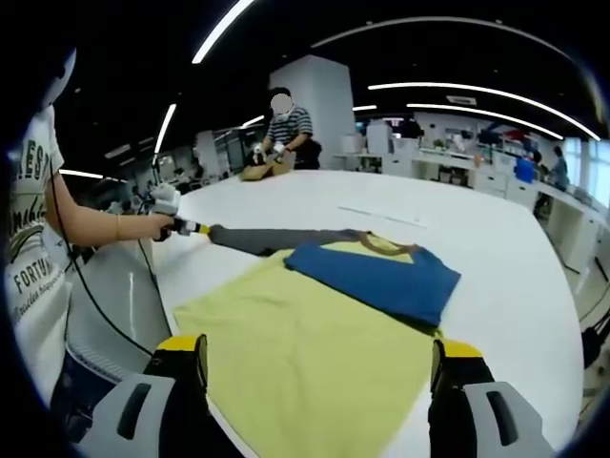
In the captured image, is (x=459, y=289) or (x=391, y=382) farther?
(x=459, y=289)

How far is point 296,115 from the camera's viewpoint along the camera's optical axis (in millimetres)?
1460

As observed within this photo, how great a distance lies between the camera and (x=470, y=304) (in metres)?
0.237

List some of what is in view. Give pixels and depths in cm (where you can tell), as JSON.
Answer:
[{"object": "blue panel", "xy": [381, 277], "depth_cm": 32.1}, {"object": "garment", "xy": [315, 334], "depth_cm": 24.5}, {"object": "white table", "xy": [505, 286]}, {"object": "dark grey sleeve", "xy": [276, 238], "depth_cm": 50.3}]

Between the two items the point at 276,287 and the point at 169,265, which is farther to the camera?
the point at 169,265

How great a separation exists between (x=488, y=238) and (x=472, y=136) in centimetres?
581.1

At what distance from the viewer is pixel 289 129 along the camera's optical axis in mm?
1530

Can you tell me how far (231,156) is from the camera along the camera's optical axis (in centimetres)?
489.5

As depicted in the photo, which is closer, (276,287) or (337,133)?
(276,287)

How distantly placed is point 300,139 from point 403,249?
4.755 feet

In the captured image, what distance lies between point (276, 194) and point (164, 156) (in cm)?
496.1

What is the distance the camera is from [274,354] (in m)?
0.221

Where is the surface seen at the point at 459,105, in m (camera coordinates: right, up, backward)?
(4.193, 4.075, -3.655)

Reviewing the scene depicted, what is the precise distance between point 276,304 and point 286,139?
1661 millimetres

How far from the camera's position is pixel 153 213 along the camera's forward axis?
35.1cm

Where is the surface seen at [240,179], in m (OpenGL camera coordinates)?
(-0.596, 0.528, -1.484)

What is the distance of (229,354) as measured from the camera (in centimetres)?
22.0

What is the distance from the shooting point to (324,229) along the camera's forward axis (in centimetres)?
51.2
